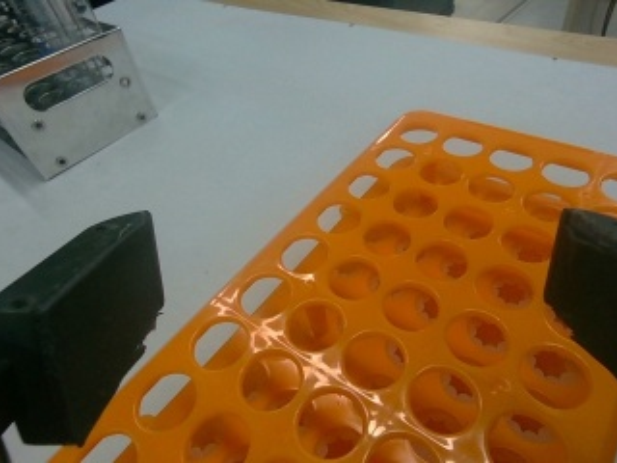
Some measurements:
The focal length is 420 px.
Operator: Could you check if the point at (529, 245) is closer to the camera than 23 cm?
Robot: Yes.
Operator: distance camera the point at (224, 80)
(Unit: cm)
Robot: Maybe 38.7 cm.
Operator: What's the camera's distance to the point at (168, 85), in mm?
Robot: The camera is 394 mm from the point at (168, 85).
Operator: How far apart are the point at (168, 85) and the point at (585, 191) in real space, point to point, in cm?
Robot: roughly 35.6 cm
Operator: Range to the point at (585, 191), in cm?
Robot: Roughly 15.9 cm.
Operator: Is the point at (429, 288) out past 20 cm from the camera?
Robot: No.
